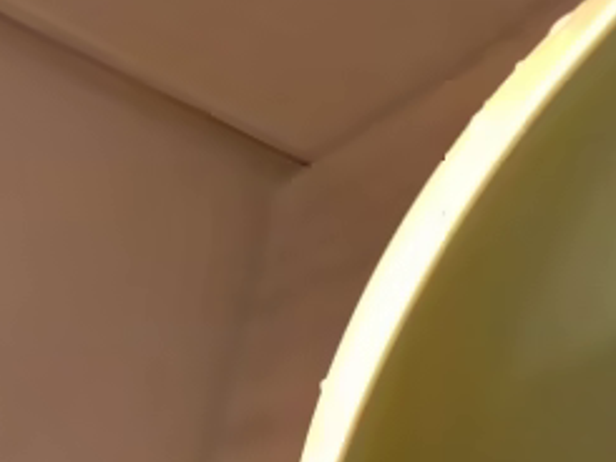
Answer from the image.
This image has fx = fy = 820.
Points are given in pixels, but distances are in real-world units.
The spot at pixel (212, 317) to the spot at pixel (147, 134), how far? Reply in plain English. That's roughly 18.6 centimeters.
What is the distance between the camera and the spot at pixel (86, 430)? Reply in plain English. 68.2 centimeters from the camera.
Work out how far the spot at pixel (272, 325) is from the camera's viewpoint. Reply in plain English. The depth is 76.5 centimeters.
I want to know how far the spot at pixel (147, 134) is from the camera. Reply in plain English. About 78.8 centimeters from the camera.
